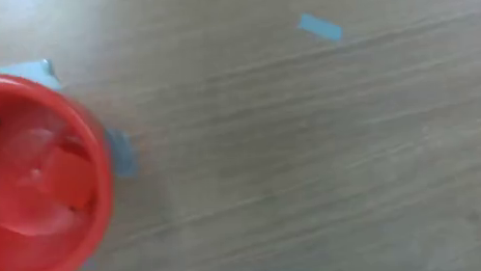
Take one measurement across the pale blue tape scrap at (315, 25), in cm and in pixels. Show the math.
Physical size: about 2.4 cm
Edge pixels: (299, 19), (342, 36)
Size in the image = sqrt((342 - 299)^2 + (36 - 19)^2) = 46 px
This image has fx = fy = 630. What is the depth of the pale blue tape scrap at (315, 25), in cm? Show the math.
Depth = focal length * physical size / size in the image = 630 * 2.4 / 46 = 32.9 cm
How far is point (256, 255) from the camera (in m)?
0.36
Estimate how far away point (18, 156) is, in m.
0.34
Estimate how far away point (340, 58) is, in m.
0.34
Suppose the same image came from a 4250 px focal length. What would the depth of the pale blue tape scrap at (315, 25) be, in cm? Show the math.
Depth = focal length * physical size / size in the image = 4250 * 2.4 / 46 = 221.7 cm
